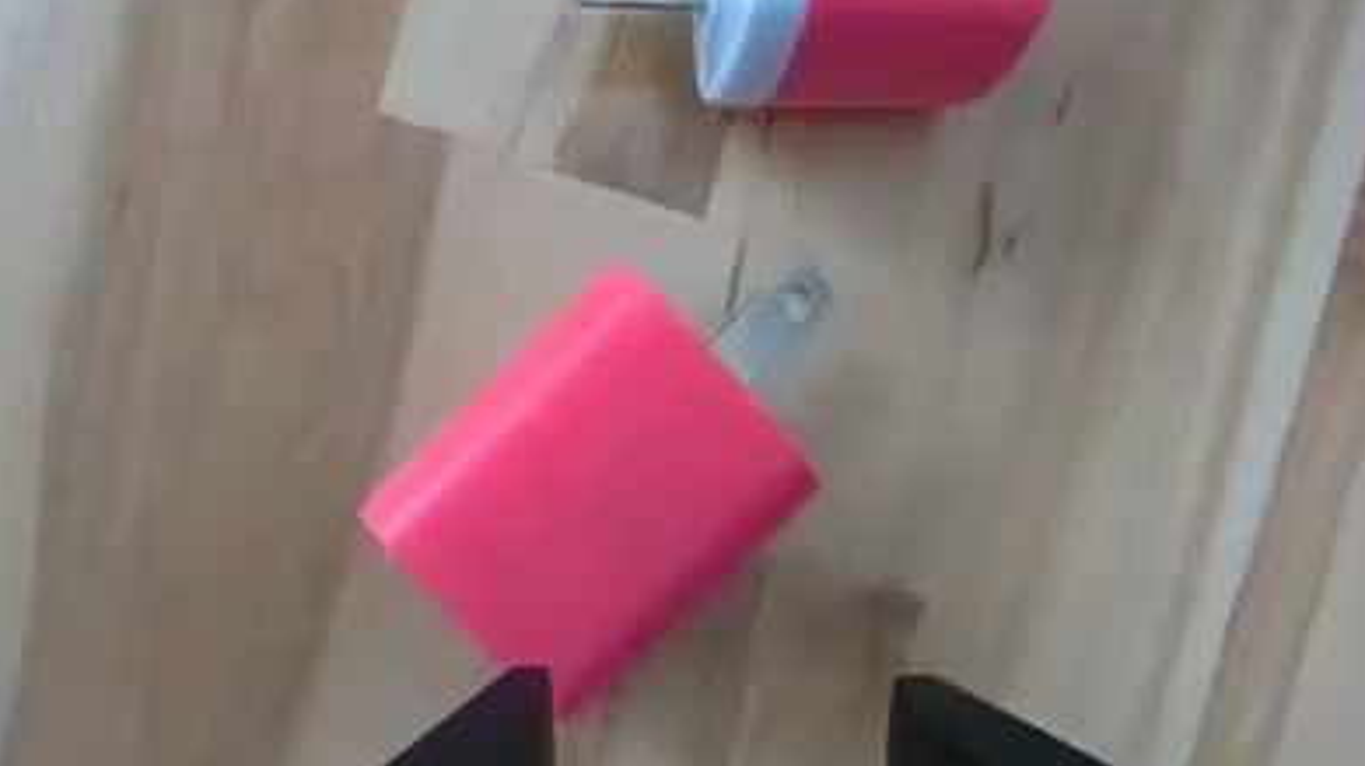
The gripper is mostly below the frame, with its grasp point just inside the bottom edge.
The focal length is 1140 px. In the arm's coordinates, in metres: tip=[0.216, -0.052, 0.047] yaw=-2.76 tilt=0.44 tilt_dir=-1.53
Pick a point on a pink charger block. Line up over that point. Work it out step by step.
Pink charger block: pixel (593, 484)
Spot straight below the gripper: (633, 700)
Gap right in the picture ≈ -0.011 m
Gap up in the picture ≈ 0.027 m
Picture right, in the arm's axes = (cos(yaw), sin(yaw)) = (cos(-2.76), sin(-2.76)) = (-0.928, -0.372)
Picture up, in the arm's axes = (-sin(yaw), cos(yaw)) = (0.372, -0.928)
Move = gap right × picture right + gap up × picture up = -0.011 × (-0.928, -0.372) + 0.027 × (0.372, -0.928) = (0.020, -0.021) m
Goal = tip + move = (0.216, -0.052) + (0.020, -0.021) = (0.236, -0.073) m
Length of the move = √(0.020² + (-0.021)²) = 0.029 m
Lined up before moving (within 0.02 m)? 0.029 ≥ 0.02, so no
